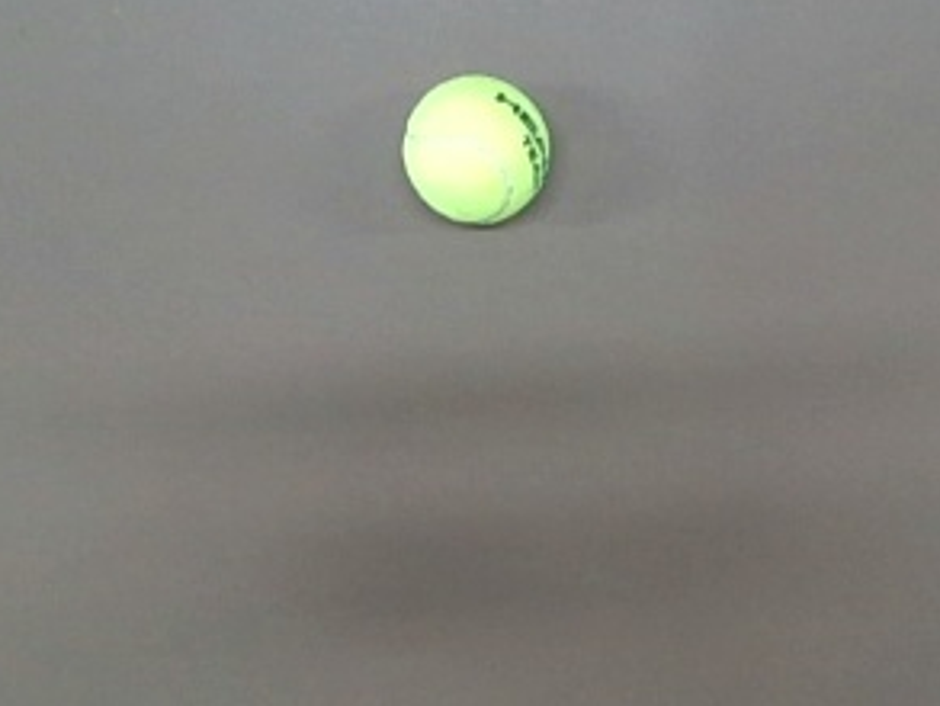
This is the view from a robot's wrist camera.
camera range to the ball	21 inches
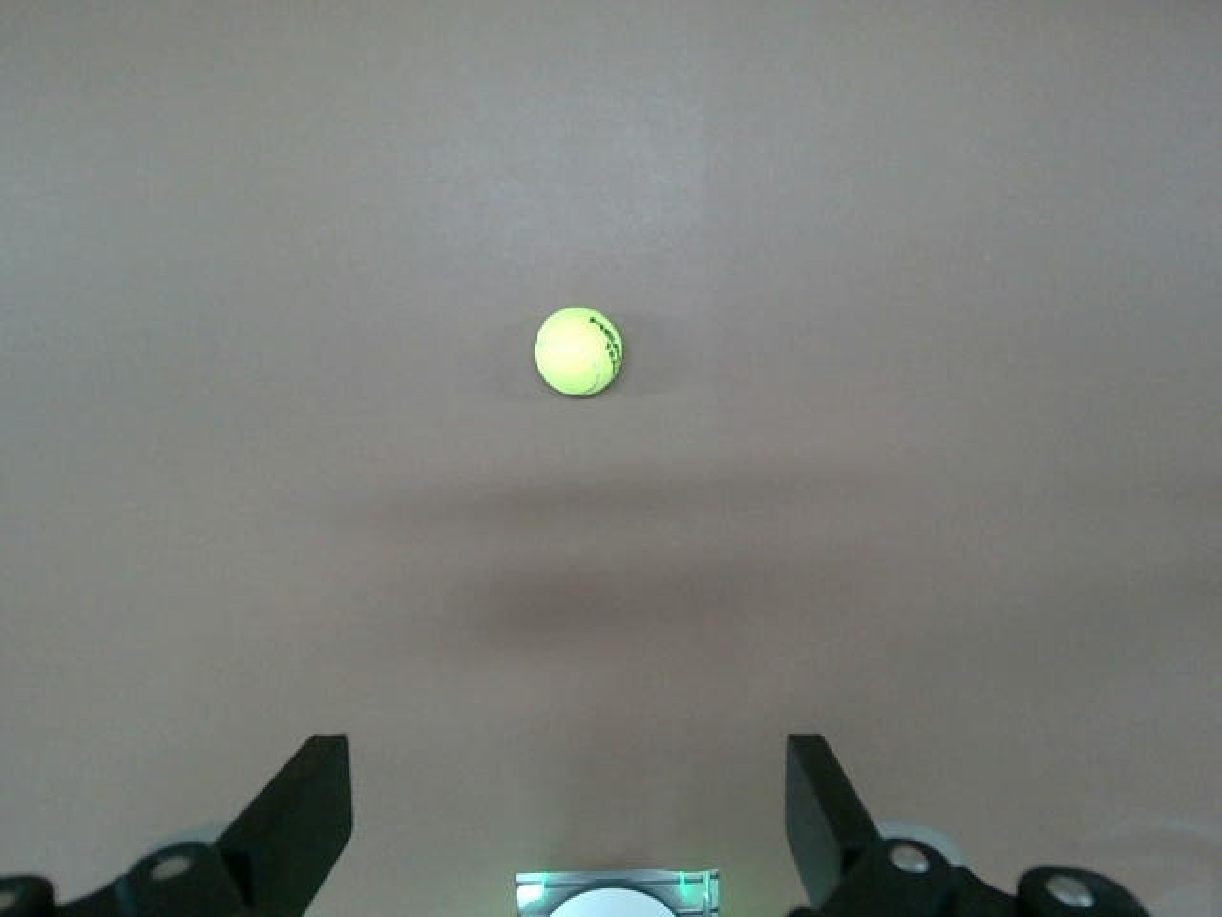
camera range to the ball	21 inches
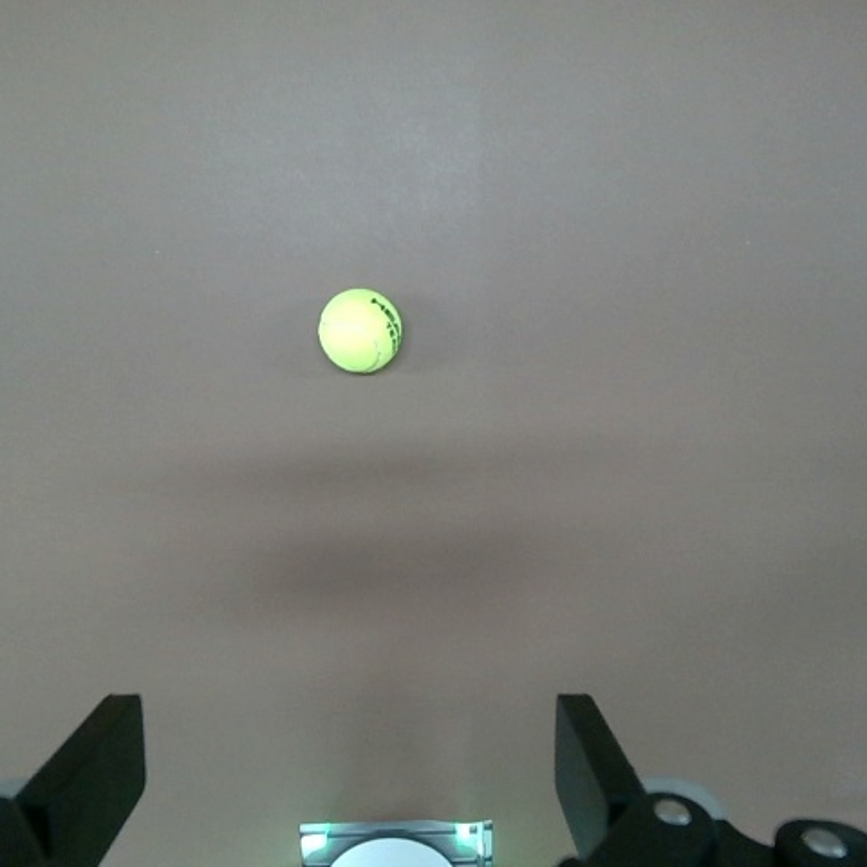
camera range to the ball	21 inches
